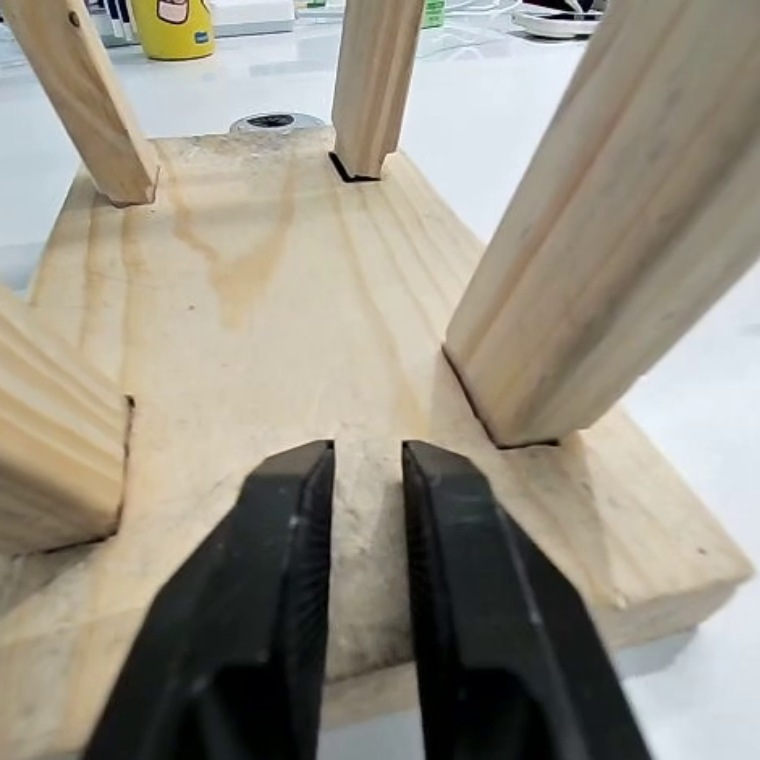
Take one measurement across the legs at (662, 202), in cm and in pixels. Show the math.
Real size ≈ 4.2 cm
Edge pixels: (560, 105), (740, 277)
Size in pixels = sqrt((740 - 560)^2 + (277 - 105)^2) = 249 px
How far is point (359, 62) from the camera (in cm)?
18.5
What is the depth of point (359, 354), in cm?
13.1
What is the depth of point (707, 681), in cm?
9.5
